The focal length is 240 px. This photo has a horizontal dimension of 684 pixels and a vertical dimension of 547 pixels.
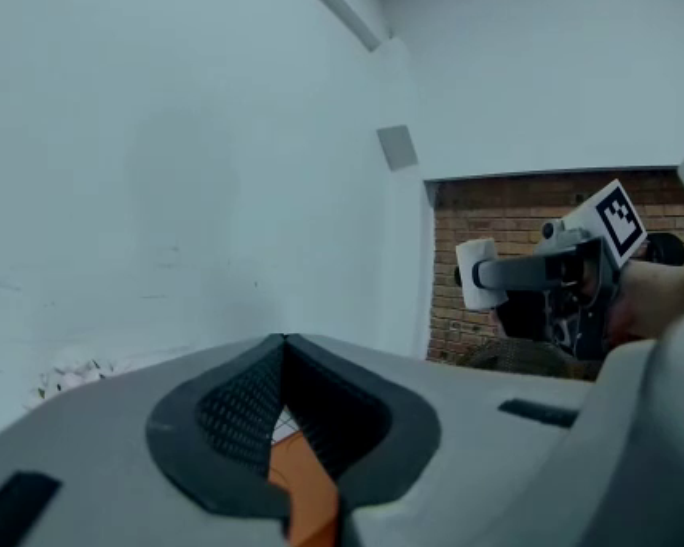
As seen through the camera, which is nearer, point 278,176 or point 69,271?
point 69,271

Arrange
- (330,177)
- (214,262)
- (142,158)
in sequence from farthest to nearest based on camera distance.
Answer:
1. (330,177)
2. (214,262)
3. (142,158)

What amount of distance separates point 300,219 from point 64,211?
0.552 metres

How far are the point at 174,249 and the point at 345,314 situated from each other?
2.212ft

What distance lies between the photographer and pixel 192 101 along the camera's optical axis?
333 mm

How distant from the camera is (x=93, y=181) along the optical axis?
0.229 meters

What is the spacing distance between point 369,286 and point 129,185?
944 millimetres

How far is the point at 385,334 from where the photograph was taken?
4.273 ft

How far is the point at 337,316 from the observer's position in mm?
889

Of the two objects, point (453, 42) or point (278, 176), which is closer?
point (278, 176)

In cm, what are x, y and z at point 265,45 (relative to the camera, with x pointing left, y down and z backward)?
(17.4, -61.0, -44.4)

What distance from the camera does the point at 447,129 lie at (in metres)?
1.044

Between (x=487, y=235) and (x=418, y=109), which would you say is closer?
(x=418, y=109)

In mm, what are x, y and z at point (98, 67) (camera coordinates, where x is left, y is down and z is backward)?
(386, -325, -168)

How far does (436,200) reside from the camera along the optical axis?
4.266ft

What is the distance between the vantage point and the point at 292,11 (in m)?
0.497

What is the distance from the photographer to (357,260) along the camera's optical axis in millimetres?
972

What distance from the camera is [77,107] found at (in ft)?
0.552

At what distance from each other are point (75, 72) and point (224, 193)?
370 millimetres

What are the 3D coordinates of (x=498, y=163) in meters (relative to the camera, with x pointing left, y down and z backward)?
(-0.731, -0.450, -0.977)

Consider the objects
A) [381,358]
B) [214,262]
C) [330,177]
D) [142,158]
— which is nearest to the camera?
[381,358]

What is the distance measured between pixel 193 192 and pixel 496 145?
4.041ft

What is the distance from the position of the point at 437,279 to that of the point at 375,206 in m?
0.580
